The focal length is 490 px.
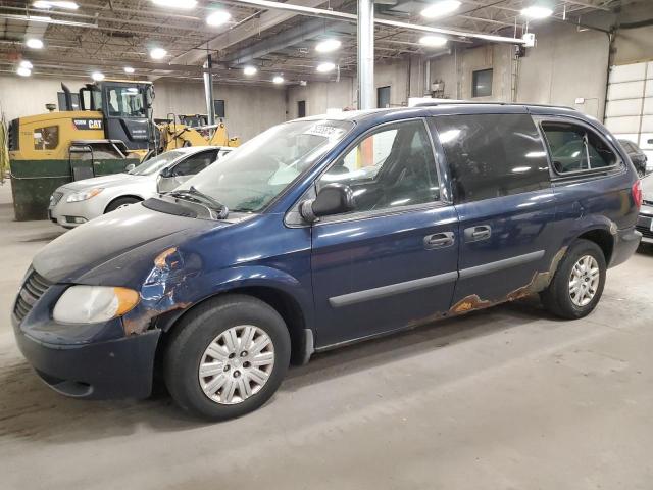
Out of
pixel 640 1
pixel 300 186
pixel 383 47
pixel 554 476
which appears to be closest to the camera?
pixel 554 476

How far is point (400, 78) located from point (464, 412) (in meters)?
18.6

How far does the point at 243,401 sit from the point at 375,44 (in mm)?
15907

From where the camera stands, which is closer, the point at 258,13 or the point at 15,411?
the point at 15,411

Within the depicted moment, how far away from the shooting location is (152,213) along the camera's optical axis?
2.83 metres

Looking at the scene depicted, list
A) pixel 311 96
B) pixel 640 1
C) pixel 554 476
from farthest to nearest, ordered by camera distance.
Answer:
1. pixel 311 96
2. pixel 640 1
3. pixel 554 476

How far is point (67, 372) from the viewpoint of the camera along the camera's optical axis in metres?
2.18

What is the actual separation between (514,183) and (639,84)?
11.2 meters

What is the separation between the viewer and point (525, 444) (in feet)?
7.53

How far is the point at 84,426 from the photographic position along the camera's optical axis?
249cm

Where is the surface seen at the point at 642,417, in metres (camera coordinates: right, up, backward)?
(1.63, -0.89, -2.51)

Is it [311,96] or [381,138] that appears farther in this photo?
[311,96]

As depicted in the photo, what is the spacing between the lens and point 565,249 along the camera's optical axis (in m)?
3.53

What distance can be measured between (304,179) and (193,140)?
11283mm

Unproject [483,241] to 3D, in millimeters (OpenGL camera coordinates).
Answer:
(980, 22, -3049)

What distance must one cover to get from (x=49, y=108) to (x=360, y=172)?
1092 cm

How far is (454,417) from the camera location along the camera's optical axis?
8.30ft

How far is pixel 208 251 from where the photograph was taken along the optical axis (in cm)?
231

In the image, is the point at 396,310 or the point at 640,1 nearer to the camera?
the point at 396,310

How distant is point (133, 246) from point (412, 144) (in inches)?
68.1

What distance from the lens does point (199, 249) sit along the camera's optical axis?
7.56ft

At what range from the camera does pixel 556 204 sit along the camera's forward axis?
3.36 metres

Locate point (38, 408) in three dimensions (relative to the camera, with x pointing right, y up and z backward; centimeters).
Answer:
(-157, -89, -265)
